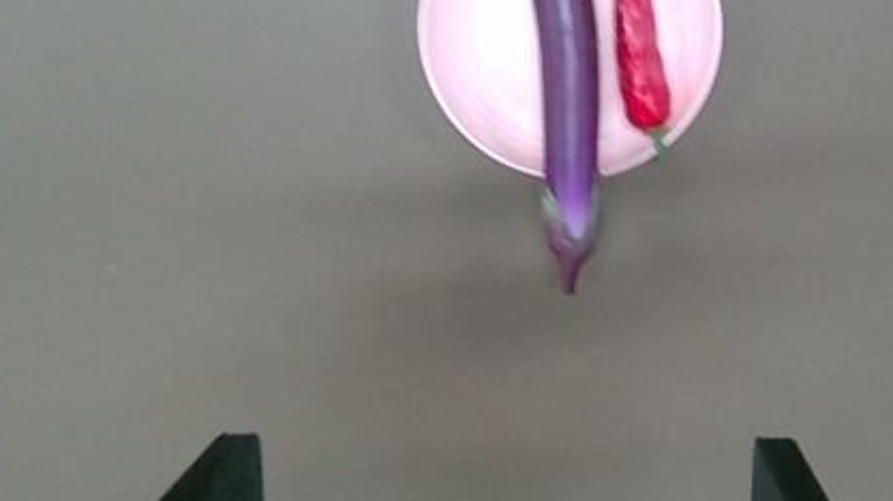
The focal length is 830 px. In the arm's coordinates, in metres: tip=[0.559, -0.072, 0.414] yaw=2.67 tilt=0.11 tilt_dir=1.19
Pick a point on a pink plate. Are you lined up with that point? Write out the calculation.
Pink plate: pixel (478, 37)
Where the gripper would land: (541, 123)
Error right in the image ≈ -0.042 m
Error up in the image ≈ 0.054 m
Image right, in the arm's axes = (cos(yaw), sin(yaw)) = (cos(2.67), sin(2.67)) = (-0.891, 0.454)
Image up, in the arm's axes = (-sin(yaw), cos(yaw)) = (-0.454, -0.891)
Move = error right * image right + error up * image up = -0.042 * (-0.891, 0.454) + 0.054 * (-0.454, -0.891) = (0.013, -0.067) m
New position = tip + move = (0.559, -0.072) + (0.013, -0.067) = (0.572, -0.139) m
Length of the move = sqrt(0.013^2 + (-0.067)^2) = 0.068 m
Lined up (within 0.02 m)? 0.068 >= 0.02, so no
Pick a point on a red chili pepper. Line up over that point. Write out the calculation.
Red chili pepper: pixel (645, 88)
Where the gripper would land: (541, 123)
Error right in the image ≈ 0.067 m
Error up in the image ≈ 0.020 m
Image right, in the arm's axes = (cos(yaw), sin(yaw)) = (cos(2.67), sin(2.67)) = (-0.891, 0.454)
Image up, in the arm's axes = (-sin(yaw), cos(yaw)) = (-0.454, -0.891)
Move = error right * image right + error up * image up = 0.067 * (-0.891, 0.454) + 0.020 * (-0.454, -0.891) = (-0.069, 0.013) m
New position = tip + move = (0.559, -0.072) + (-0.069, 0.013) = (0.490, -0.059) m
Length of the move = sqrt((-0.069)^2 + 0.013^2) = 0.070 m
Already lined up (within 0.02 m)? 0.070 >= 0.02, so no
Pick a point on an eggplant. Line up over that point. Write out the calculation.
Eggplant: pixel (564, 9)
Where the gripper would land: (541, 123)
Error right in the image ≈ 0.016 m
Error up in the image ≈ 0.072 m
Image right, in the arm's axes = (cos(yaw), sin(yaw)) = (cos(2.67), sin(2.67)) = (-0.891, 0.454)
Image up, in the arm's axes = (-sin(yaw), cos(yaw)) = (-0.454, -0.891)
Move = error right * image right + error up * image up = 0.016 * (-0.891, 0.454) + 0.072 * (-0.454, -0.891) = (-0.047, -0.057) m
New position = tip + move = (0.559, -0.072) + (-0.047, -0.057) = (0.512, -0.129) m
Length of the move = sqrt((-0.047)^2 + (-0.057)^2) = 0.074 m
Already lined up (within 0.02 m)? 0.074 >= 0.02, so no
